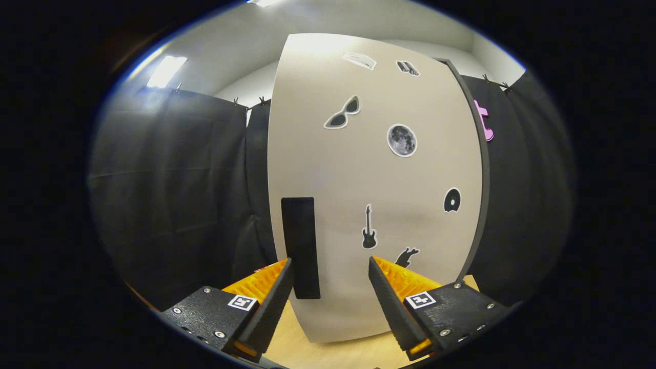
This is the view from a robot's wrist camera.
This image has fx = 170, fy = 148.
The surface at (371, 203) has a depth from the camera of 6.7 in.
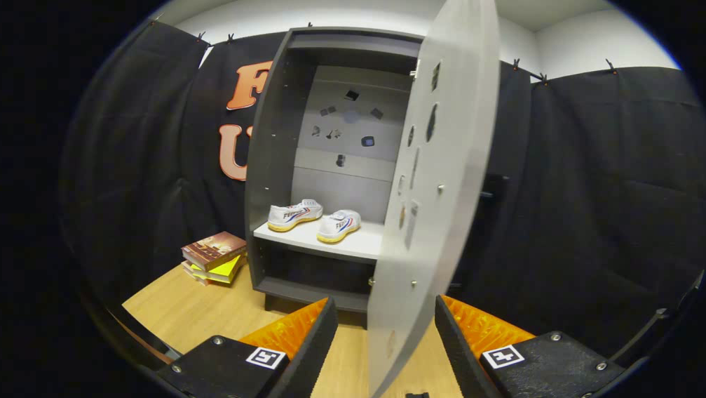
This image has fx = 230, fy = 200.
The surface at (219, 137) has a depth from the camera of 33.0 in.
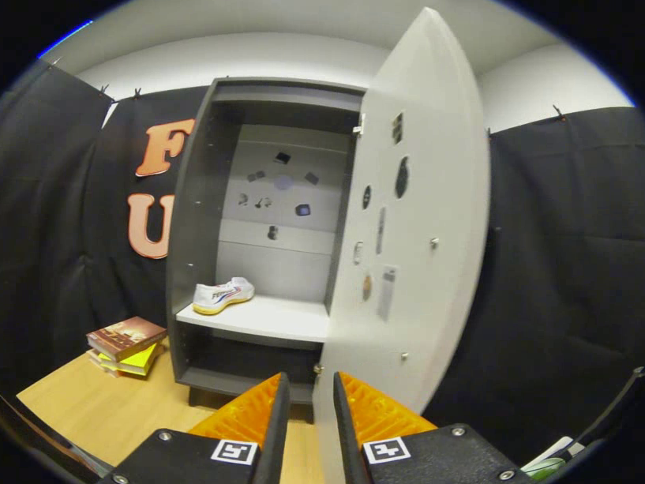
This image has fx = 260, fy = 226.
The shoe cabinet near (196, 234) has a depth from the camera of 19.0 in.
